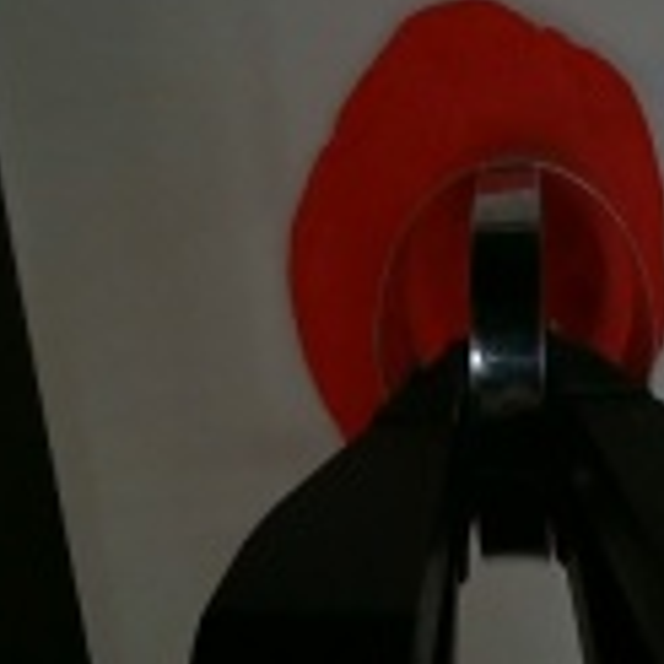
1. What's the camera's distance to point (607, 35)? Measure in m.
Maybe 0.188 meters.
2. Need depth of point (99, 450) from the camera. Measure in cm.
Depth: 22.6 centimeters.
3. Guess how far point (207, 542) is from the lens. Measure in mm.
225 millimeters or so.
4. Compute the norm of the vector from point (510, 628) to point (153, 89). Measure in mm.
My estimate is 132 millimeters.
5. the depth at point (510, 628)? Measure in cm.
About 21.3 centimeters from the camera.
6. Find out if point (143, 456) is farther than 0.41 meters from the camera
no
